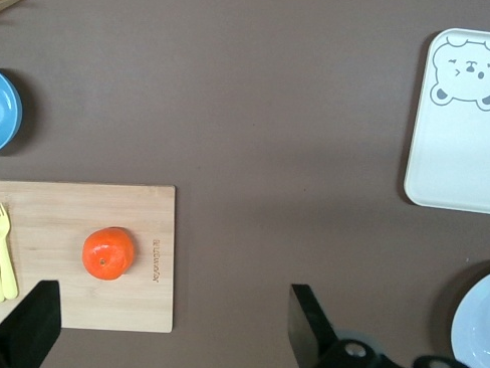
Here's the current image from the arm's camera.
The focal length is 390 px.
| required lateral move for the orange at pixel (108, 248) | Left |
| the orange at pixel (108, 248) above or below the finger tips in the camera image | Above |
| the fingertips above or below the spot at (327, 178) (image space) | Below |
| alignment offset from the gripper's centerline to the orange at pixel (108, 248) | 12.0 cm left and 10.0 cm down |
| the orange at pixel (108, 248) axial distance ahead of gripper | 38.1 cm |
